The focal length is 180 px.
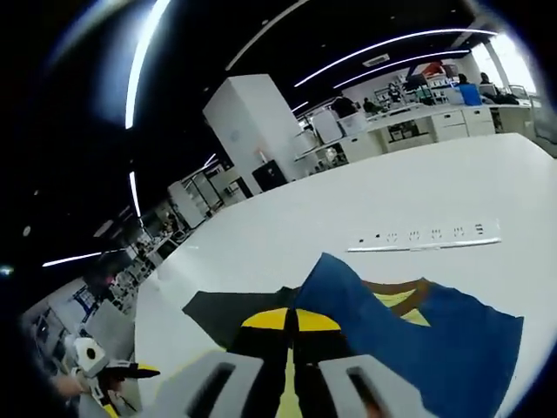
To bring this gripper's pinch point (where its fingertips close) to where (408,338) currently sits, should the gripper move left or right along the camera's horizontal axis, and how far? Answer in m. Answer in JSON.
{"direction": "right", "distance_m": 0.101}

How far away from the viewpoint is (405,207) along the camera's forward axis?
0.342m

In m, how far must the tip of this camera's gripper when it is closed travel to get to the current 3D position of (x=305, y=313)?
0.031

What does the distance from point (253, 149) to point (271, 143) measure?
1.088 ft

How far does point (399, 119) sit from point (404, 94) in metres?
3.848

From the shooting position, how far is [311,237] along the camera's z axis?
1.470ft

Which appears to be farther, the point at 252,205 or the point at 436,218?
the point at 252,205

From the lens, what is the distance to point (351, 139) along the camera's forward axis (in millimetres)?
1866

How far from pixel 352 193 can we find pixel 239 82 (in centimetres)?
284.1

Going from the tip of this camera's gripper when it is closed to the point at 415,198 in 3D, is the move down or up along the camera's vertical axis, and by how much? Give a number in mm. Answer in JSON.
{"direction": "up", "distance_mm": 112}

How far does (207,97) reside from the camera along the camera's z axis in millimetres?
2484

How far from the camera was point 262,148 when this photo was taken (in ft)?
8.349

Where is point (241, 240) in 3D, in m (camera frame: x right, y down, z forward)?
(-0.180, 0.065, 0.683)

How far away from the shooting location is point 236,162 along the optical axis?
301.9cm

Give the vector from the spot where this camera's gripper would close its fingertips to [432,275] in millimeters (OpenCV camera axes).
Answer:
(183, 15, 59)

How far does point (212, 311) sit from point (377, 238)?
39.0 centimetres

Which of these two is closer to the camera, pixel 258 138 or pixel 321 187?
pixel 321 187

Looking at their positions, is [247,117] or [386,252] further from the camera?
[247,117]

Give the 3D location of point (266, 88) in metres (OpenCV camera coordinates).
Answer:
(-0.382, -2.335, 2.519)

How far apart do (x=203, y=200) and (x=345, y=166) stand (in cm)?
591.7

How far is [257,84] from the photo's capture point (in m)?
2.383

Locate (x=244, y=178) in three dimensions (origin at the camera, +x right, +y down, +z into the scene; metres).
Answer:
(-0.780, -0.799, 3.134)

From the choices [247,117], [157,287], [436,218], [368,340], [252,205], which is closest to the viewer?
[368,340]

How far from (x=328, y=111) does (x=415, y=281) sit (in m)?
2.223

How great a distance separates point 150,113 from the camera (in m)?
1.909

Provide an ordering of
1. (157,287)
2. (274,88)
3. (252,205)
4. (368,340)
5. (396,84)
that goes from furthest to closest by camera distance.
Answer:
1. (396,84)
2. (274,88)
3. (252,205)
4. (157,287)
5. (368,340)

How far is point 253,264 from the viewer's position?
47.6cm
